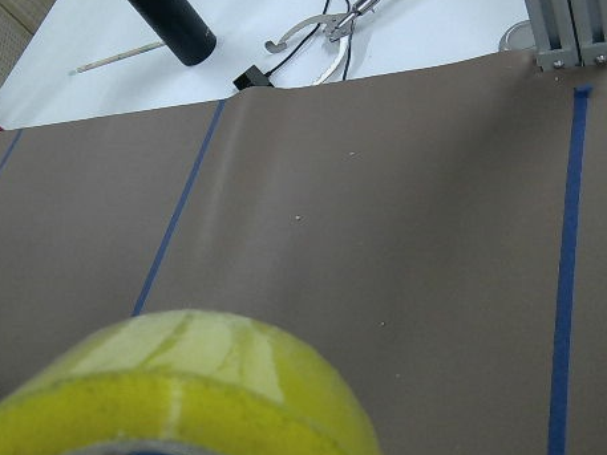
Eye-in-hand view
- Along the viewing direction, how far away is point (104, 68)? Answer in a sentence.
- The distance from the camera to point (104, 68) is 114.3 cm.
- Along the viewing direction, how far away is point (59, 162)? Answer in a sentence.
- The distance from the camera to point (59, 162) is 83.5 cm.
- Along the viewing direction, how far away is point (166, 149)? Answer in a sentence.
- The distance from the camera to point (166, 149) is 72.8 cm.
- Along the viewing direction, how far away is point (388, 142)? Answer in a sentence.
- The distance from the camera to point (388, 142) is 56.6 cm.
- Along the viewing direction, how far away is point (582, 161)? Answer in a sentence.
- The distance from the camera to point (582, 161) is 46.1 cm.
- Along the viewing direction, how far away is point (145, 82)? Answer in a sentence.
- The distance from the camera to point (145, 82) is 104.0 cm.
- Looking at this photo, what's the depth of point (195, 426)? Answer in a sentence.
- The estimated depth of point (195, 426) from the camera is 10.9 cm.
